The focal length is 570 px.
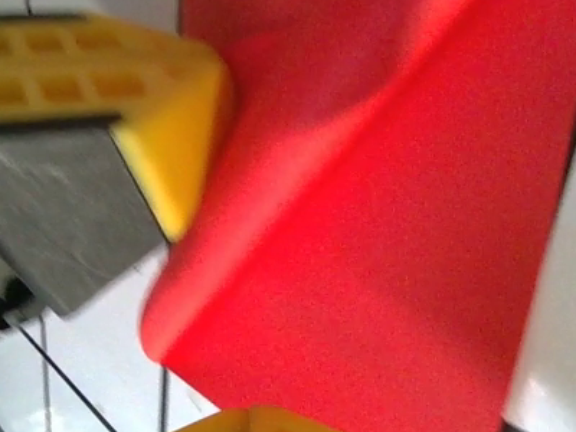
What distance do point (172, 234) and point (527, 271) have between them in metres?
0.072

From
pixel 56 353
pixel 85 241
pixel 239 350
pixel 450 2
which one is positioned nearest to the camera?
pixel 450 2

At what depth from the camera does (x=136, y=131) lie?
105mm

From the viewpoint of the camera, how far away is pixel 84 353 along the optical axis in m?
0.233

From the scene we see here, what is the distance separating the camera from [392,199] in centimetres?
11.4

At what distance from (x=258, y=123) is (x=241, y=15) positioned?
0.105 feet

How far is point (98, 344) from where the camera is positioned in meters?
0.221

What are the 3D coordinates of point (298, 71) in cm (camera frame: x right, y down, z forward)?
(0.2, -2.8, 11.0)

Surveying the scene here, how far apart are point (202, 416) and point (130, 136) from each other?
0.107 meters

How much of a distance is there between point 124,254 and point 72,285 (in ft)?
0.046

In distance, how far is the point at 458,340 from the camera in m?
0.109

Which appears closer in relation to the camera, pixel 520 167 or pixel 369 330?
pixel 520 167

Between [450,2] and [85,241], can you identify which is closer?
[450,2]

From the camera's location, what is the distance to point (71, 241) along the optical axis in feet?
0.380

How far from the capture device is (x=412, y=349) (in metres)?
0.117

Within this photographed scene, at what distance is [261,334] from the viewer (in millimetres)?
146

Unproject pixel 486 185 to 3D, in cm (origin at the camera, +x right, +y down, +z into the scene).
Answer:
(3.4, -0.5, 10.1)

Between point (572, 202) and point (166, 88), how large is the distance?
78 mm

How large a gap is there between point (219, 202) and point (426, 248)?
45mm

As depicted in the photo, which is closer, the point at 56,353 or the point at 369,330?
the point at 369,330

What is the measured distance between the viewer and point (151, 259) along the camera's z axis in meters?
0.181

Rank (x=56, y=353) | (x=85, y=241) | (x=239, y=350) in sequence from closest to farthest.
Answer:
(x=85, y=241) → (x=239, y=350) → (x=56, y=353)

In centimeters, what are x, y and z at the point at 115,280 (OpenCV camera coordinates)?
(-4.0, 1.5, 13.0)
